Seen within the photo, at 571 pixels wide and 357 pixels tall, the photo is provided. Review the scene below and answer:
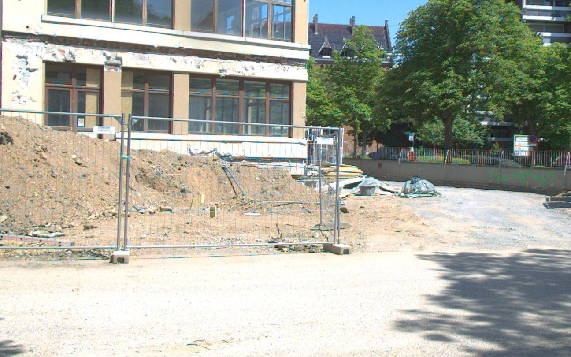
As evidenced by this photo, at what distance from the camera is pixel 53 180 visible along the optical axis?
1551cm

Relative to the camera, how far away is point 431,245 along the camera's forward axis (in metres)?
12.7

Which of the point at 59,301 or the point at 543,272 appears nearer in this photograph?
the point at 59,301

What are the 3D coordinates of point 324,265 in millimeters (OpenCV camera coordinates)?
(577, 1214, 10499)

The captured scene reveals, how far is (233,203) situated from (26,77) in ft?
41.7

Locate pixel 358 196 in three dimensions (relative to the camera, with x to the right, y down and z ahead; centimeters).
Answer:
(260, 63, 2523)

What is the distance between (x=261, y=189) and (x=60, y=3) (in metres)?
21.4

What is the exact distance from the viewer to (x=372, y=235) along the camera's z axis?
46.2 ft

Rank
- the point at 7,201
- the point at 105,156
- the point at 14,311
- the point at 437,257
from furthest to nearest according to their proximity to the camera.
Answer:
the point at 105,156
the point at 7,201
the point at 437,257
the point at 14,311

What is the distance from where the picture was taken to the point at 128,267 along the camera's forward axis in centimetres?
984

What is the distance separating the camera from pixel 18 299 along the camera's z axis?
769 cm

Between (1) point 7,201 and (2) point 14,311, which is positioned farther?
(1) point 7,201

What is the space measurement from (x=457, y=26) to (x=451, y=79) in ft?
10.7

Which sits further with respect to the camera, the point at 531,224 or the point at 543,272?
the point at 531,224

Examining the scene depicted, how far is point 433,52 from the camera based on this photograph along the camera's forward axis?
43982 mm

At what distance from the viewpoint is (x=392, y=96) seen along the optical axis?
43339mm

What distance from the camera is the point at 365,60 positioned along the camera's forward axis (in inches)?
2075

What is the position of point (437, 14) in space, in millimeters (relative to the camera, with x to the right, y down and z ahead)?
(9078, -9349, 41833)

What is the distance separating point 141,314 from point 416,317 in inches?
106

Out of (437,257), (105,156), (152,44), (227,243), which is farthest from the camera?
(152,44)

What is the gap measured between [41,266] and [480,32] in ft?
121

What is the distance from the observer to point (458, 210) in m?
21.5

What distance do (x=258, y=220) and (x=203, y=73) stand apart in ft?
51.9
